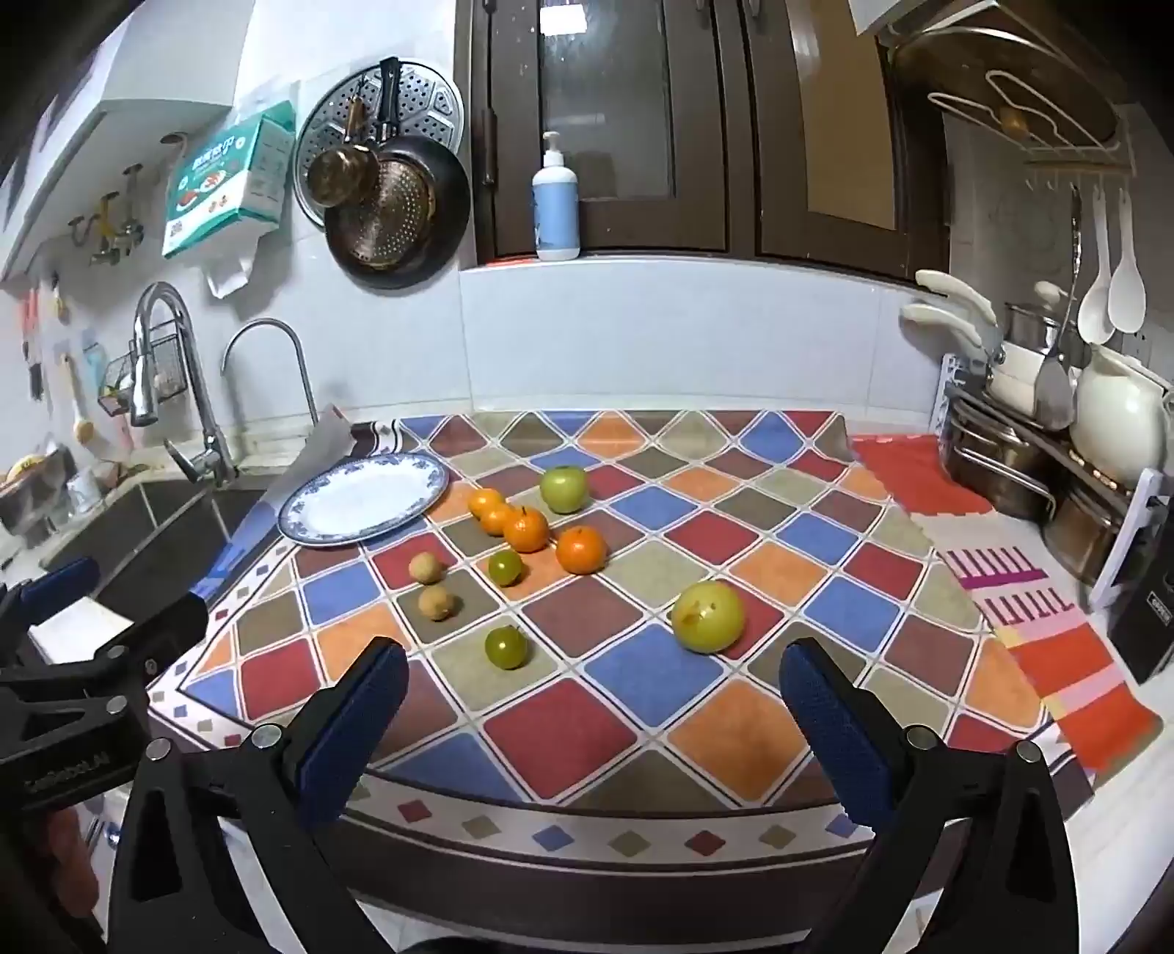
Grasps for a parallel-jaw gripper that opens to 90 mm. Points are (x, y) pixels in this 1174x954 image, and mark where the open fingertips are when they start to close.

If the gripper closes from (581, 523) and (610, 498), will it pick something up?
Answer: No

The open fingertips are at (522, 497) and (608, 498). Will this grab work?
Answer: Yes

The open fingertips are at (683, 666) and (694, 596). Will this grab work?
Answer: Yes

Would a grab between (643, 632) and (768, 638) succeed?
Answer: Yes

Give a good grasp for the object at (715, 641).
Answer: [[653, 629], [756, 627]]

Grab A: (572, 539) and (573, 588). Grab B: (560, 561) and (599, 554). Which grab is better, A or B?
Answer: A

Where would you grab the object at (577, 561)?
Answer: [[546, 557], [617, 558]]

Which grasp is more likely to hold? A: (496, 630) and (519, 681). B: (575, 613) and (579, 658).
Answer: A

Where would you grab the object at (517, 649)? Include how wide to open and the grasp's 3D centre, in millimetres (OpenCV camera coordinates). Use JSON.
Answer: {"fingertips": [[490, 690], [528, 624]], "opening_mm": 63, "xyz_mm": [-56, 101, 291]}

